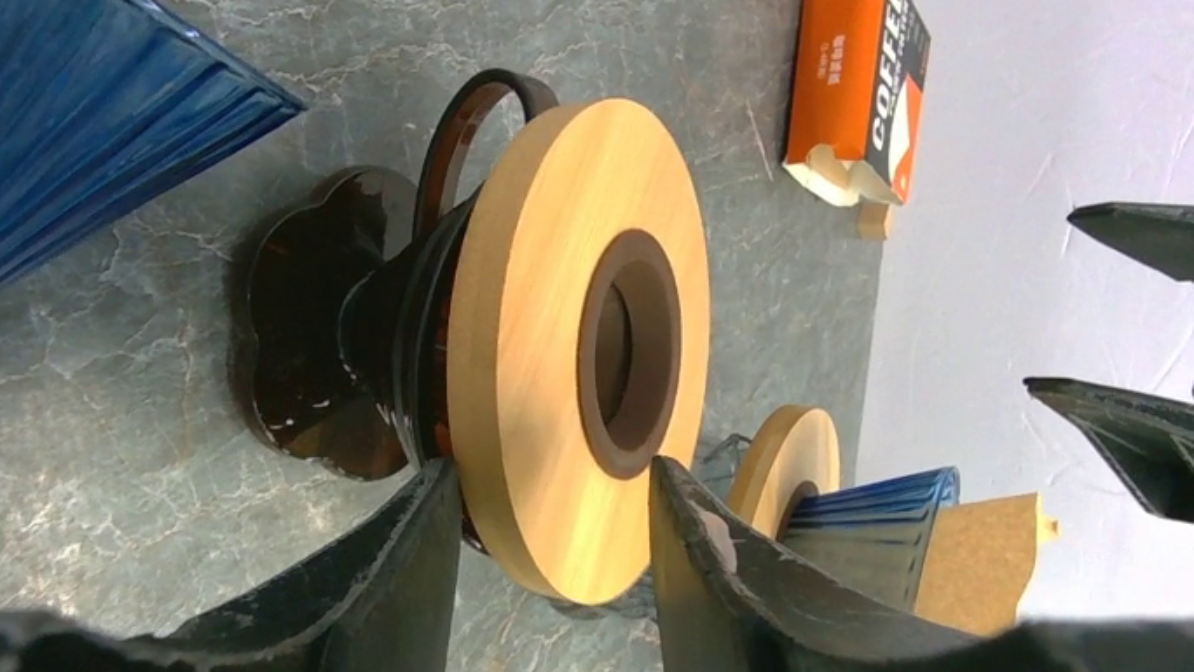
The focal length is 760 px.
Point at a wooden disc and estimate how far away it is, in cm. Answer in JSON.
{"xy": [589, 184], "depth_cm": 15.9}
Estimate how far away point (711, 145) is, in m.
0.430
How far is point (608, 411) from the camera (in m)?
0.186
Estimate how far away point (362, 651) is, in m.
0.073
